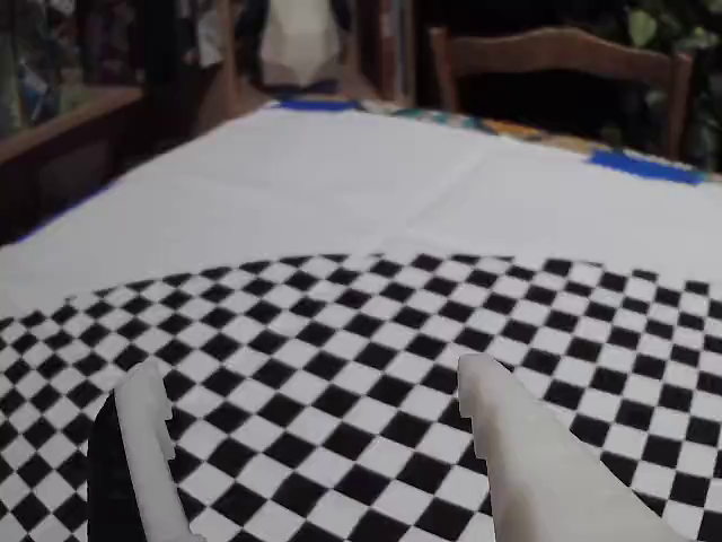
Query: Distance of the spot at column 665, row 360 from the lens? No need to be exact. Reply in plain English.
Result: 33 cm or so.
Query: Distance of the spot at column 130, row 46 from the lens? No need to be exact. Reply in plain English.
Result: 87 cm or so.
Query: Distance of the spot at column 255, row 317 from the lens? No need to be exact. Reply in plain English.
Result: 37 cm or so.
